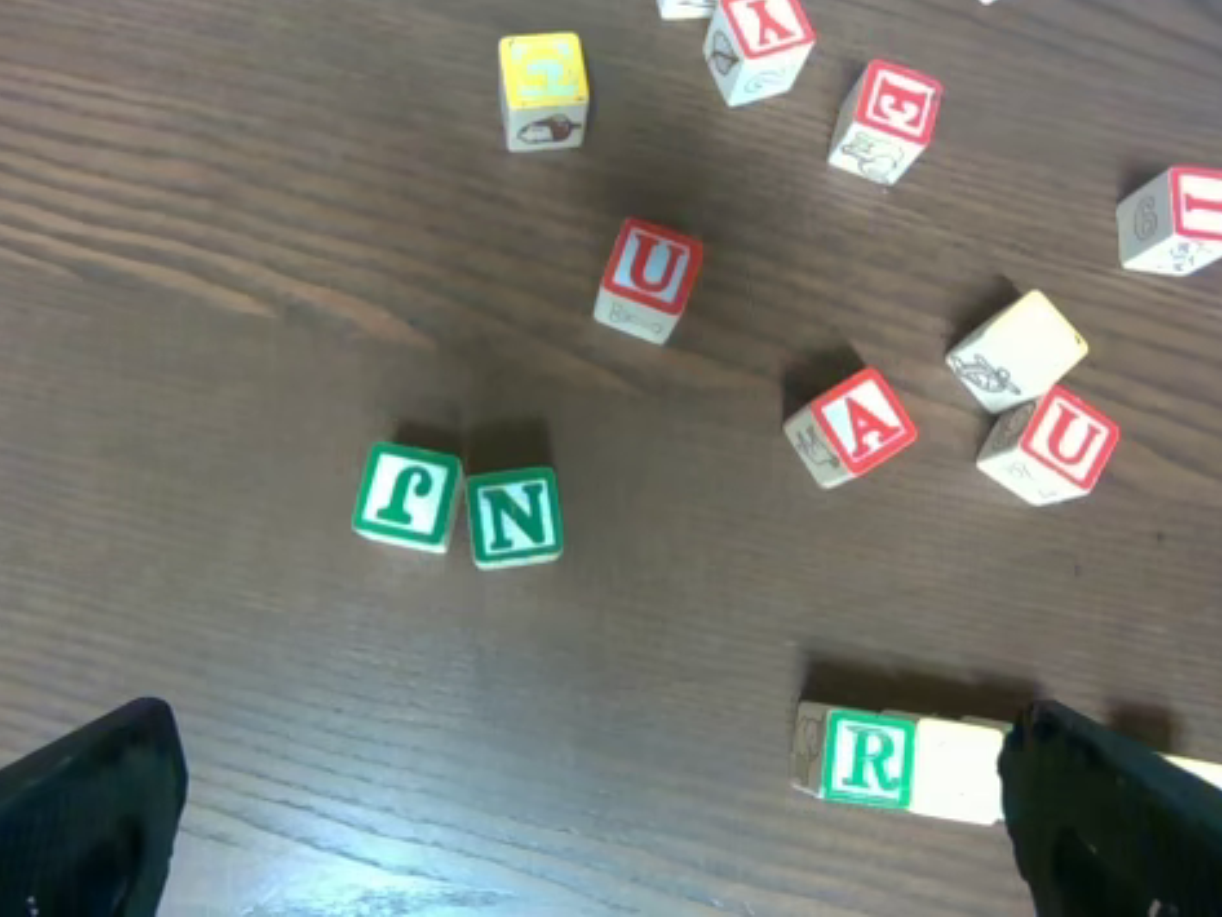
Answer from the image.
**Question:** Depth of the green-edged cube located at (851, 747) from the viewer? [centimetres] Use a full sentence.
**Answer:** Along the camera's viewing axis, the green-edged cube located at (851, 747) is 27 centimetres out.

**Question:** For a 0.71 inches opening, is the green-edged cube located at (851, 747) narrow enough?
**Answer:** no

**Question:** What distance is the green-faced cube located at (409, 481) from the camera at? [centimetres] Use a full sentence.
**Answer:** The green-faced cube located at (409, 481) has a depth from the camera of 27 centimetres.

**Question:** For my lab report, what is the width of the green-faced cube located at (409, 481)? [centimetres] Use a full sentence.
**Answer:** A grasp on the green-faced cube located at (409, 481) requires a jaw opening of about 3 centimetres.

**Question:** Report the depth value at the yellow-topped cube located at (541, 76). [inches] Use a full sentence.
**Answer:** The yellow-topped cube located at (541, 76) is at a depth of 12 inches.

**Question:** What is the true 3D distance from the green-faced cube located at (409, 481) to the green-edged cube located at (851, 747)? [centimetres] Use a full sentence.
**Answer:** The estimated distance from the green-edged cube located at (851, 747) to the green-faced cube located at (409, 481) is 17 centimetres.

